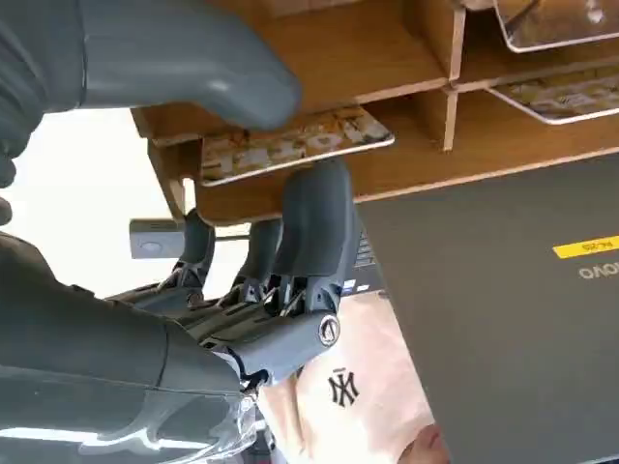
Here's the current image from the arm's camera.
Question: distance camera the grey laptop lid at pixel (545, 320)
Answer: 30.8 cm

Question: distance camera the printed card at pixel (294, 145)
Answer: 12.9 cm

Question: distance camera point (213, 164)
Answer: 12.7 cm

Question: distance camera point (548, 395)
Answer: 27.1 cm

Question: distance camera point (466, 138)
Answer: 17.1 cm

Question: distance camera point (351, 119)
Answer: 13.6 cm

